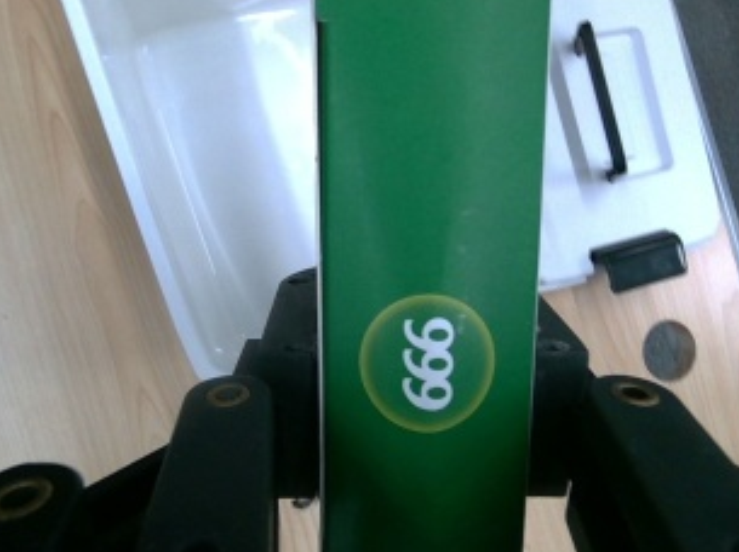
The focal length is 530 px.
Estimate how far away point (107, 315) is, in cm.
33.7
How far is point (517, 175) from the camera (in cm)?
6.4
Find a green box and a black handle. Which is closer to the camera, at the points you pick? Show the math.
Green box: pixel (432, 59), depth: about 6.2 cm
Black handle: pixel (585, 47), depth: about 34.6 cm
Compare the depths: 6.2 < 34.6
Closer: green box
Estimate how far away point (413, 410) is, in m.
0.07
